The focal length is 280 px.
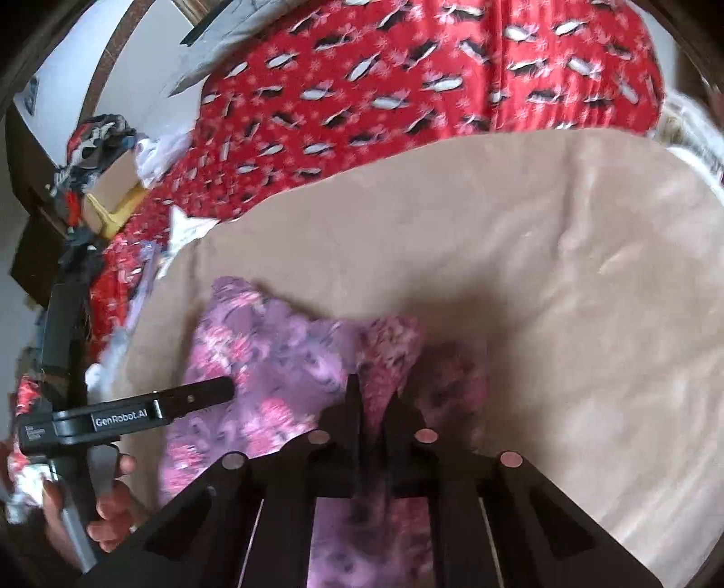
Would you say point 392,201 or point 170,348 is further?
point 170,348

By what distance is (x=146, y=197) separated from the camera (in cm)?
63.8

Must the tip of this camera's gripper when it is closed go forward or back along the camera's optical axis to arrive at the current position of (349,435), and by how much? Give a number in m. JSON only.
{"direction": "back", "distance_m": 0.048}

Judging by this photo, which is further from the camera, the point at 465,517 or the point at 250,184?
the point at 250,184

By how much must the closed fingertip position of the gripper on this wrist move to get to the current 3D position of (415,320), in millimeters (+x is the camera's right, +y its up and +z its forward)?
(25, 30, 14)

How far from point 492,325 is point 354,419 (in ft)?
0.333

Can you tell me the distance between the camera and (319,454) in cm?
7.2

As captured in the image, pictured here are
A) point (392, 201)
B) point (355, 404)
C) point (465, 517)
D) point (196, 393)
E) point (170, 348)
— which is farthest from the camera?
point (170, 348)

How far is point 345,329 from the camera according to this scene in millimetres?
148

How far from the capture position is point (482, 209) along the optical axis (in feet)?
0.662

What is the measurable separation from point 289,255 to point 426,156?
0.193 m

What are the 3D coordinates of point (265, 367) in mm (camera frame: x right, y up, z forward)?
(-63, -37, 164)

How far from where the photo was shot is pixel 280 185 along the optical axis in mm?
492

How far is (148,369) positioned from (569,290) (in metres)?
0.487

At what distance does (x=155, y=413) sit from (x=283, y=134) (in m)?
0.452

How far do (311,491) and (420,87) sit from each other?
0.427 metres

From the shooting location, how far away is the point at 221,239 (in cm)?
40.1

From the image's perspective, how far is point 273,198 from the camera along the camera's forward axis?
1.278ft

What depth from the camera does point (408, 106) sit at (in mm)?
319

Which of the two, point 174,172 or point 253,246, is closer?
point 253,246

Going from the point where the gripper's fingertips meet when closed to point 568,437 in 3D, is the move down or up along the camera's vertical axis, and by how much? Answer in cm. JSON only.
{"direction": "down", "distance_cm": 2.7}

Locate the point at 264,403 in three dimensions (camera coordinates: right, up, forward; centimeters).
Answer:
(-5.9, -5.6, 14.8)

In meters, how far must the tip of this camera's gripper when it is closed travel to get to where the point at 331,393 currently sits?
0.021

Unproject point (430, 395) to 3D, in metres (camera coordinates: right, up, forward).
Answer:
(0.032, -0.044, 0.133)

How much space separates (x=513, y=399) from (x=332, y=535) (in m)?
0.108

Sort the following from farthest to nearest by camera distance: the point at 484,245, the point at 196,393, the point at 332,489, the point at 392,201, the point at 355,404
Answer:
the point at 392,201
the point at 484,245
the point at 196,393
the point at 355,404
the point at 332,489

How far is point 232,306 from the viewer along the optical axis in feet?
0.642
